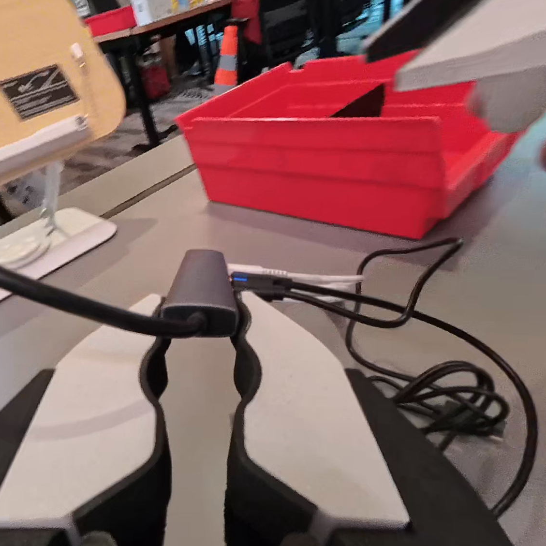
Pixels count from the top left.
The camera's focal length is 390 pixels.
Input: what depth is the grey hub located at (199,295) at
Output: around 4.3 inches
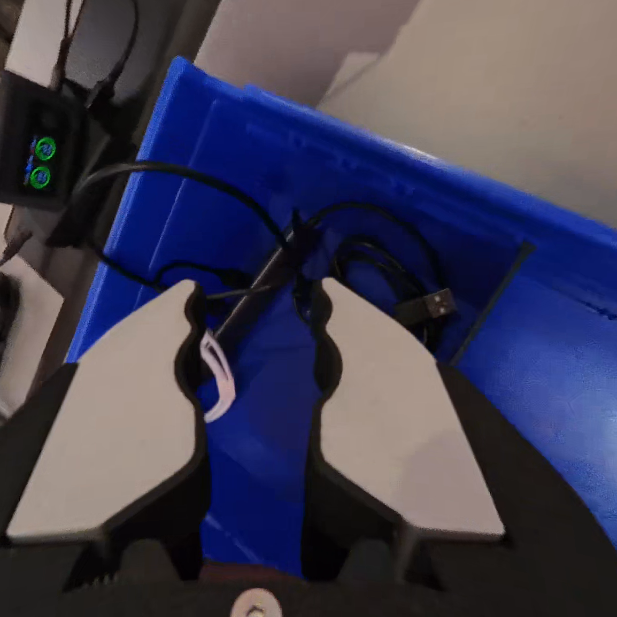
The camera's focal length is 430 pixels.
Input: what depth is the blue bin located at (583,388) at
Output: around 8.5 inches
